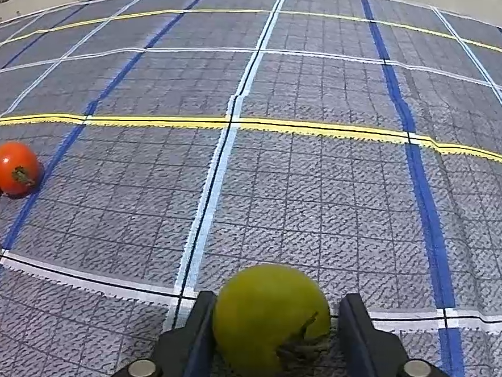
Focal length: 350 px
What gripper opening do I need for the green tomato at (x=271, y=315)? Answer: The green tomato at (x=271, y=315) is approximately 3.6cm in width.
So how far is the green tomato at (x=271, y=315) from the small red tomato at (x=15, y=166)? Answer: Measured point to point, the green tomato at (x=271, y=315) and the small red tomato at (x=15, y=166) are 15.9cm apart.
